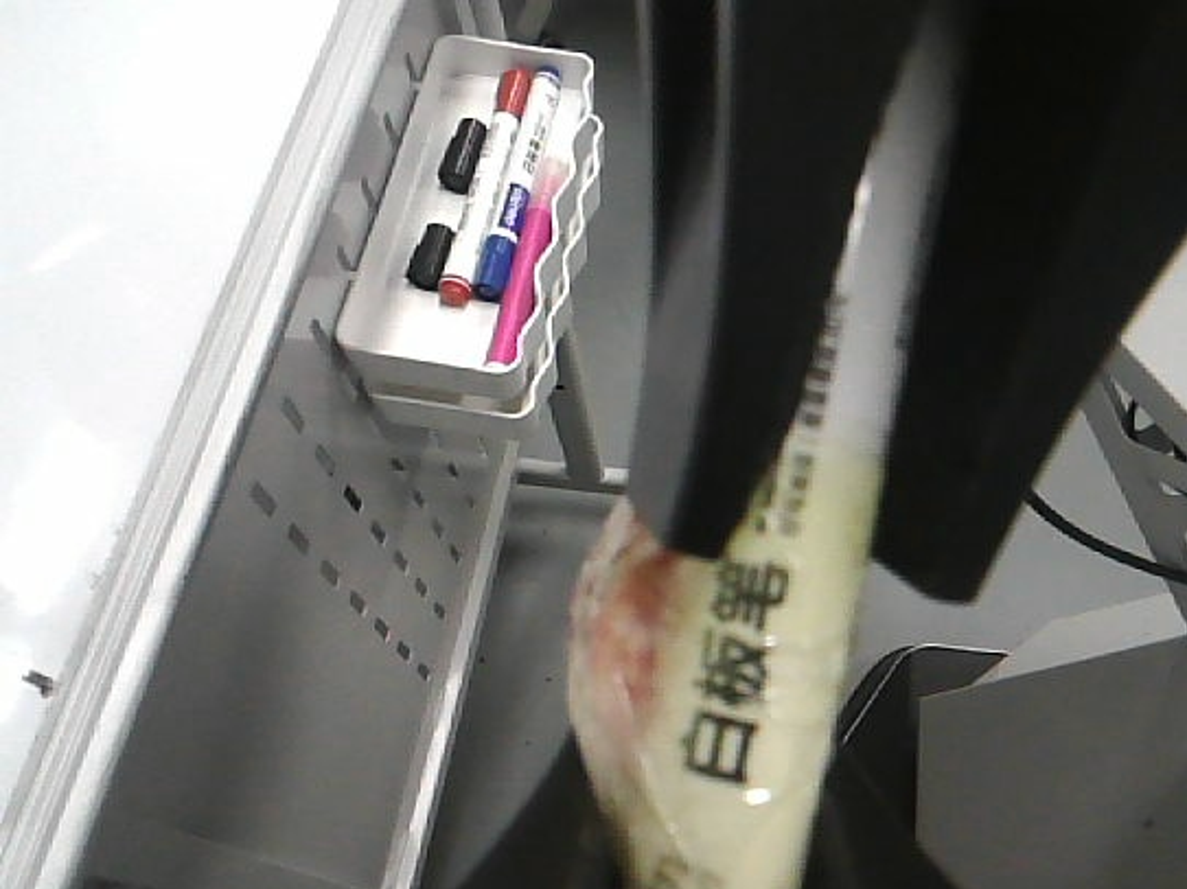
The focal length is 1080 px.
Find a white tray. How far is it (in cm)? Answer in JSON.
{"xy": [417, 349], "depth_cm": 50.6}
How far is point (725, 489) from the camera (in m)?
0.08
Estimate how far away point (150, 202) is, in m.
0.31
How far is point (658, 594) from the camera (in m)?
0.09
